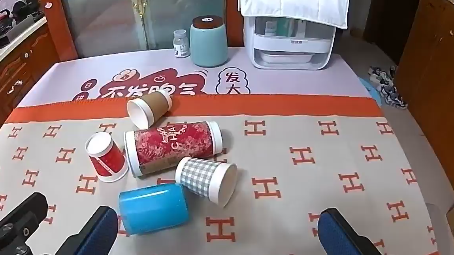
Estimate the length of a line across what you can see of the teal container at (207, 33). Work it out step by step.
Actual span ≈ 11.1 cm
Opposite edges: (189, 42), (227, 40)
Span in pixels = √((227 − 189)² + (42 − 40)²) = 38 px
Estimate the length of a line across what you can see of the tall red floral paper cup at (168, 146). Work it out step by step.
Actual span ≈ 17.4 cm
Opposite edges: (127, 155), (221, 136)
Span in pixels = √((221 − 127)² + (155 − 136)²) = 96 px
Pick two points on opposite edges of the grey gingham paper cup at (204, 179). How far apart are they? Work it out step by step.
Actual span ≈ 5.9 cm
Opposite edges: (197, 193), (214, 162)
Span in pixels = √((214 − 197)² + (193 − 162)²) = 35 px
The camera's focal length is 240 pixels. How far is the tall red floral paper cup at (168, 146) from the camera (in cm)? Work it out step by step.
Distance from the camera = focal length × actual span / span in pixels = 240 × 17.4 / 96 = 43.5 cm
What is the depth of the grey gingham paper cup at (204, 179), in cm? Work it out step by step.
Distance from the camera = focal length × actual span / span in pixels = 240 × 5.9 / 35 = 40.5 cm
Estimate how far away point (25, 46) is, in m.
1.325
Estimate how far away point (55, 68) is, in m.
0.811
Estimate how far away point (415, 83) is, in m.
1.520
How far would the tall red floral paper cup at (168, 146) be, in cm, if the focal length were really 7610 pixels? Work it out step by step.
Distance from the camera = focal length × actual span / span in pixels = 7610 × 17.4 / 96 = 1379.3 cm
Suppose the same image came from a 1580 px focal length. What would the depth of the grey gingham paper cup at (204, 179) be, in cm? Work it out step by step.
Distance from the camera = focal length × actual span / span in pixels = 1580 × 5.9 / 35 = 266.3 cm
